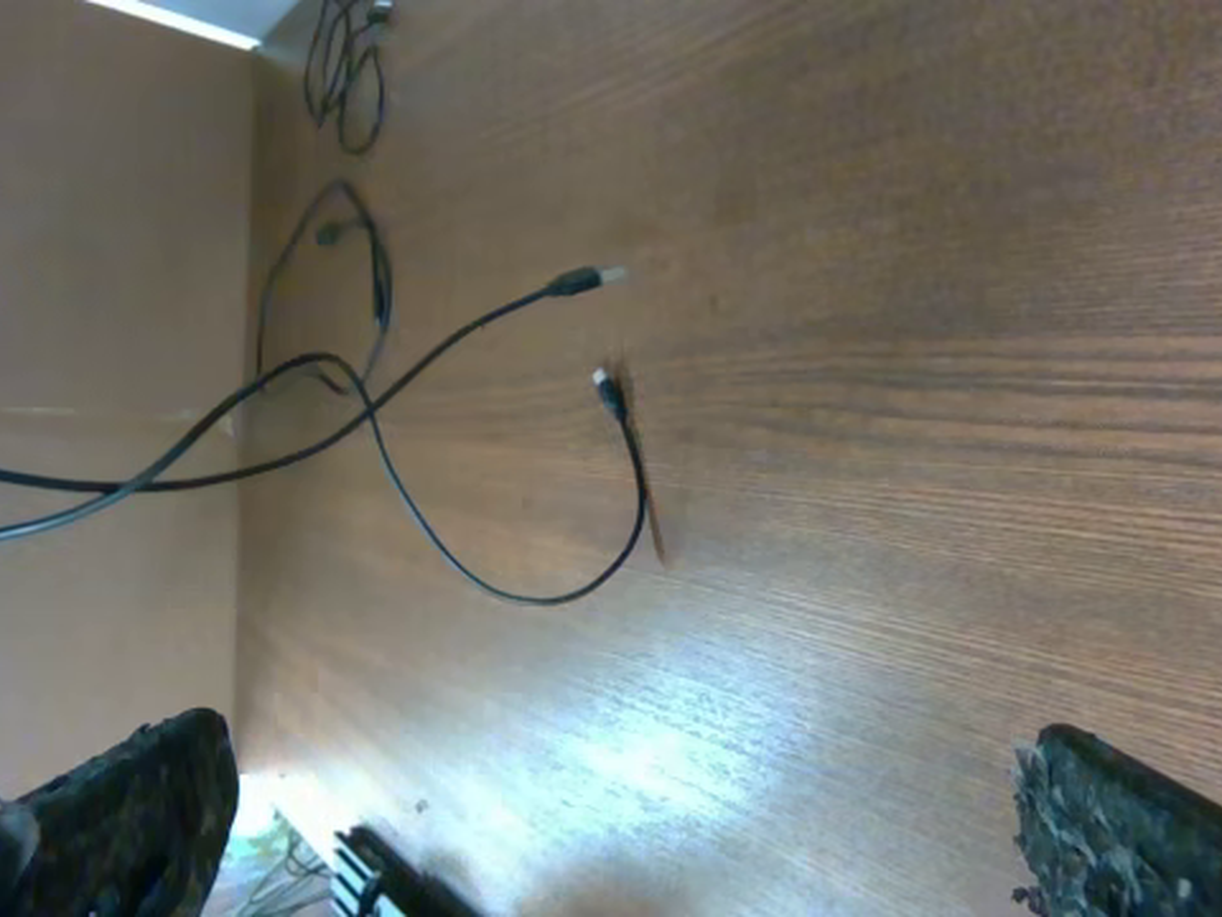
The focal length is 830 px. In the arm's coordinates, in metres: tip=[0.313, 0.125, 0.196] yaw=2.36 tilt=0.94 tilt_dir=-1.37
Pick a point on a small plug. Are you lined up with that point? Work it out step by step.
Small plug: pixel (584, 278)
Where the gripper would land, going straight down: (1191, 605)
Gap right in the picture ≈ -0.280 m
Gap up in the picture ≈ 0.145 m
Picture right, in the arm's axes = (cos(yaw), sin(yaw)) = (cos(2.36), sin(2.36)) = (-0.710, 0.704)
Picture up, in the arm's axes = (-sin(yaw), cos(yaw)) = (-0.704, -0.710)
Move = gap right × picture right + gap up × picture up = -0.280 × (-0.710, 0.704) + 0.145 × (-0.704, -0.710) = (0.097, -0.300) m
New position = tip + move = (0.313, 0.125) + (0.097, -0.300) = (0.410, -0.175) m
Distance to move = √(0.097² + (-0.300)²) = 0.315 m
Lined up (within 0.02 m)? 0.315 ≥ 0.02, so no
